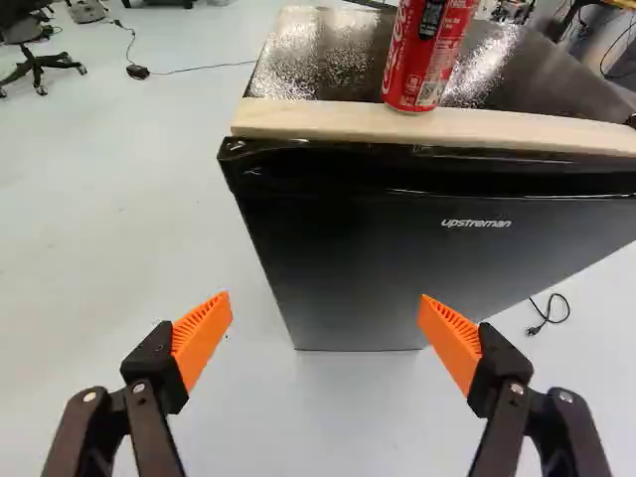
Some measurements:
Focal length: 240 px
depth check: the red drink can seen at (428, 59) beyond the black fridge seen at (348, 258)?
1) No
2) Yes
1
depth check: the spot at pixel (320, 282) beyond the spot at pixel (455, 137)?
1) Yes
2) No
1
depth check: the spot at pixel (229, 43) beyond the spot at pixel (348, 301)?
1) Yes
2) No
1
depth check: the spot at pixel (209, 209) beyond the spot at pixel (220, 57)?
1) Yes
2) No
2
Checking: how far is the black fridge seen at (348, 258) from the red drink can seen at (428, 59)?
1) 138 mm
2) 329 mm
3) 213 mm
3
Give me the direct distance from the spot at pixel (348, 301) to the spot at pixel (220, 57).
1) 2678 mm
2) 8428 mm
3) 4751 mm
1
How far away does the spot at pixel (450, 200) sit from the point where this was shot?
1) 21 mm
2) 222 mm
3) 101 mm
4) 46 mm
2
